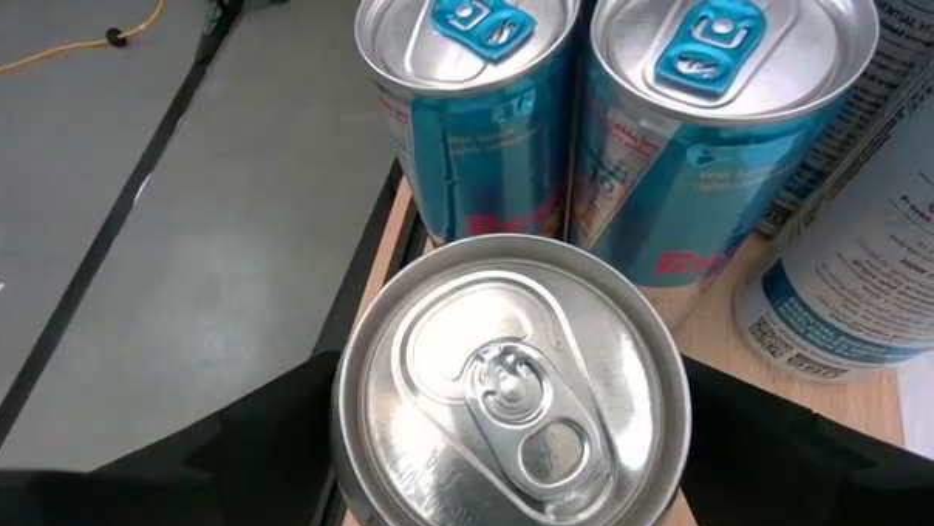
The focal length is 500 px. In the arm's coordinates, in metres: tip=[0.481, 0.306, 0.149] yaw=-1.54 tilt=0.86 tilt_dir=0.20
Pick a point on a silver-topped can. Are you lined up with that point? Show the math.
Silver-topped can: pixel (512, 406)
Going straight down, the gripper lands at: (490, 370)
Error right in the picture ~ 0.006 m
Error up in the picture ~ -0.015 m
Picture right, in the arm's axes = (cos(yaw), sin(yaw)) = (cos(-1.54), sin(-1.54)) = (0.031, -1.000)
Picture up, in the arm's axes = (-sin(yaw), cos(yaw)) = (1.000, 0.031)
Move = error right * picture right + error up * picture up = 0.006 * (0.031, -1.000) + (-0.015) * (1.000, 0.031) = (-0.015, -0.006) m
Goal = tip + move = (0.481, 0.306) + (-0.015, -0.006) = (0.466, 0.300) m
Length of the move = sqrt((-0.015)**2 + (-0.006)**2) = 0.016 m
Lined up (within 0.02 m)? 0.016 < 0.02, so yes
